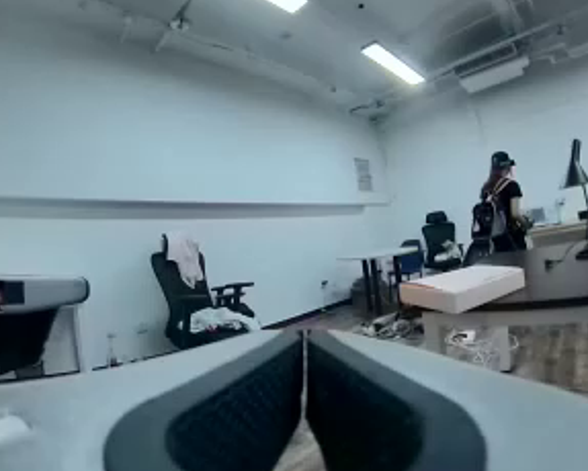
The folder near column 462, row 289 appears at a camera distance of 0.78 m.
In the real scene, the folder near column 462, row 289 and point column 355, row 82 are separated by 4.30 m, point to point.
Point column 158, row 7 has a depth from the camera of 2.36 m.
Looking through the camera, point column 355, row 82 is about 4.27 m away.
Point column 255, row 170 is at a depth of 3.57 m.
